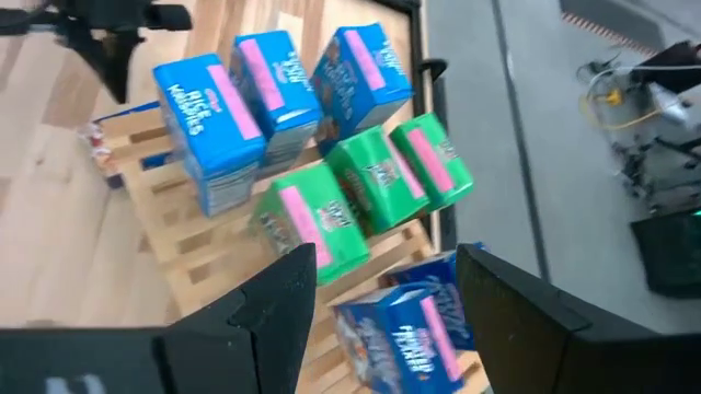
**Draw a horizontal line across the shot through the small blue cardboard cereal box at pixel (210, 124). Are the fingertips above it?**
No.

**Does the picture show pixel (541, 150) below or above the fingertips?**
In the picture, pixel (541, 150) is above the fingertips.

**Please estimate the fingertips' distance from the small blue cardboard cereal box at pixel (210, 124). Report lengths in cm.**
Roughly 15 cm.

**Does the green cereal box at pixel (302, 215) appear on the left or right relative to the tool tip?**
From what I can see, left.

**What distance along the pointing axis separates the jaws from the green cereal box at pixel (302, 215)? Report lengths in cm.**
Approximately 11 cm.

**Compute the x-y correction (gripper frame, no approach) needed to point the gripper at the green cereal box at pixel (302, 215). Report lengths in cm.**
Move 4 cm to the left and 3 cm down.

